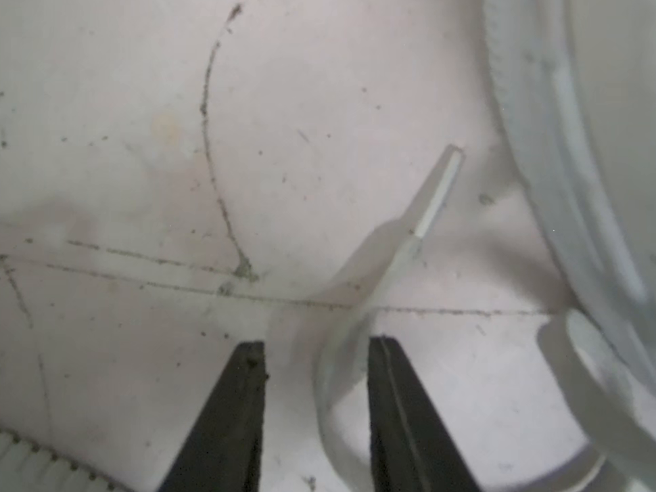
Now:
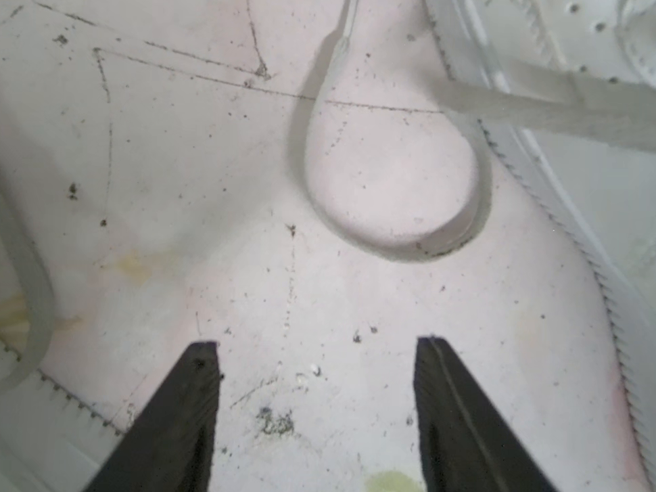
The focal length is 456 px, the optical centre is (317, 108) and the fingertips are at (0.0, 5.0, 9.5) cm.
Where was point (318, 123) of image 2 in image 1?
[342, 344]
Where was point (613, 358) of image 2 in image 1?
out of view
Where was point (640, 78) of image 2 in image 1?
out of view
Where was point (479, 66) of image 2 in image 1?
[627, 323]
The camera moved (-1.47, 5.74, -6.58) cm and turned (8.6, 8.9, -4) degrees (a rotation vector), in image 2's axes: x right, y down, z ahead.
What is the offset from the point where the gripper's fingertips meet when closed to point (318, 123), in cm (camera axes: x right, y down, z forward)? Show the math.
In image 1: (342, 344)
Lens distortion: small
Corrected for the turn = (342, 344) rotated by (-8.6, -8.9, 4) degrees = (249, 440)
Shift in y = 440 - 123 = 317 px
Pixels from centre = 440 - 108 = 332 px
Depth = (focal length × move down - pixels from centre × move ahead) / shift = (456 × 5.74 - 332 × (-6.58)) / 317 = (2617.44 - (-2184.56)) / 317 = 4802 / 317 = 15.1 cm
Right of the camera = (x - centre x) × depth / focal length = (318 - 317) × 15.1 / 456 = 0.0 cm
Down from the camera = (y - centre y) × depth / focal length = (123 - 108) × 15.1 / 456 = 0.5 cm
Offset = (right, down, depth) - fingertips = (0.0, 0.5, 15.1) - (0.0, 5.0, 9.5) = (0.0, -4.5, 5.6) cm
Between the fingers? no
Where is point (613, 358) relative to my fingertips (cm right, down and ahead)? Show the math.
In image 1: out of view, so can't triangulate
Estimated depth ≈ 17.2 cm
Right of the camera ≈ 11.2 cm
Down from the camera ≈ 8.8 cm
Offset = (right, down, depth) - fingertips = (11.2, 8.8, 17.2) - (0.0, 5.0, 9.5) = (11.2, 3.8, 7.7) cm
Between the fingers? no
